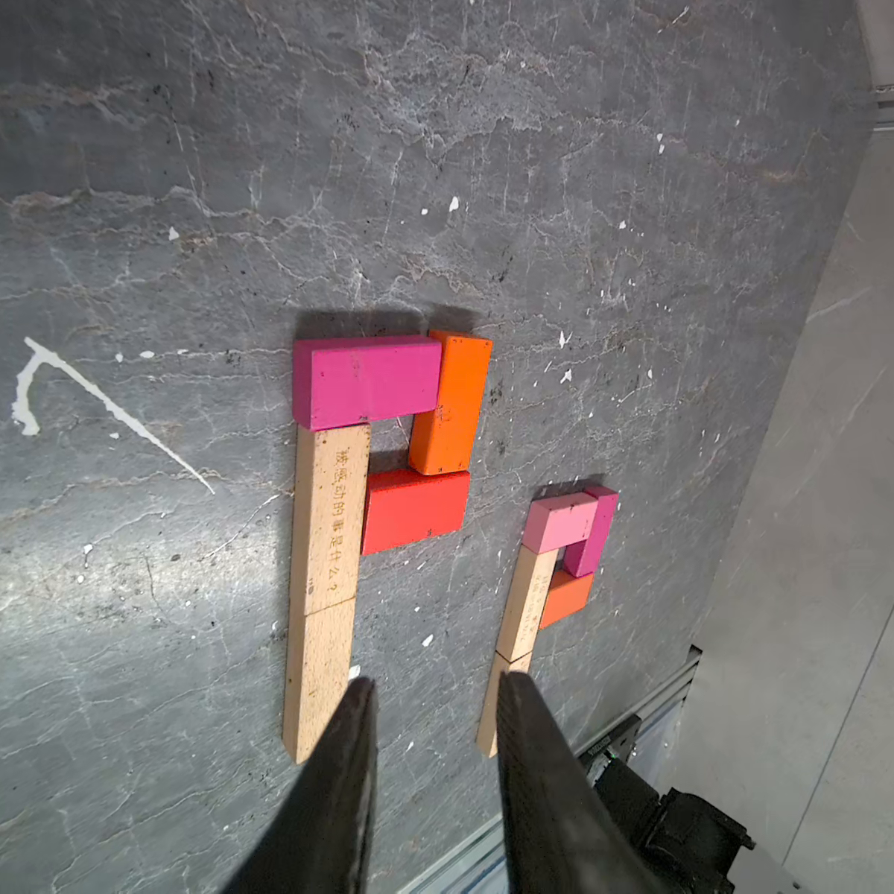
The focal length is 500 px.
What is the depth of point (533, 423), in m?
0.30
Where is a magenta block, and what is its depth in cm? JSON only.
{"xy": [360, 380], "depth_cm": 18.7}
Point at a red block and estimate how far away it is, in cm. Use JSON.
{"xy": [414, 504], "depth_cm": 22.6}
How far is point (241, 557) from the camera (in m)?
0.19
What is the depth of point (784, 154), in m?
0.43
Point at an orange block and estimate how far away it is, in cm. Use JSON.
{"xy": [444, 430], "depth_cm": 22.5}
